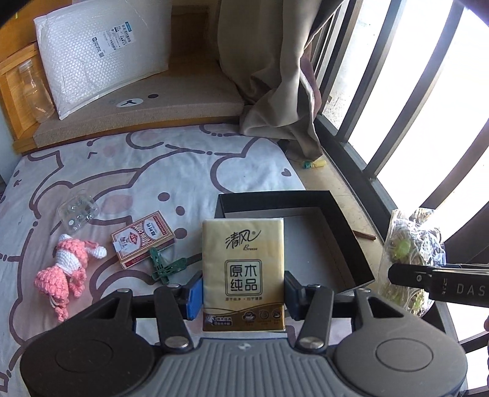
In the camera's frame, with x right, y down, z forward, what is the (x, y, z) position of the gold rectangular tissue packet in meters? (0.000, 0.017, 0.136)
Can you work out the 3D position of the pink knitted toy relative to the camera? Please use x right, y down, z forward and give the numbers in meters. (-0.246, 0.075, 0.241)
